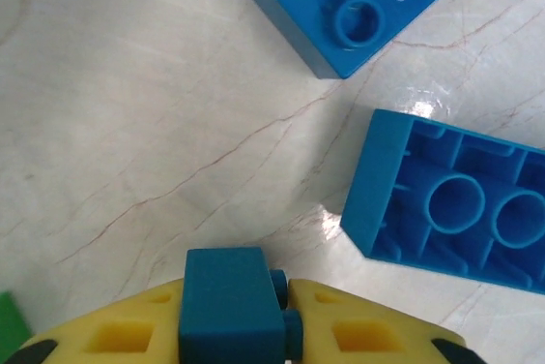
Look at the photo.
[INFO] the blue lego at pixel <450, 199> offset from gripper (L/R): right by 46 mm
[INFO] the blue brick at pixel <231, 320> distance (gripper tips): 24 mm
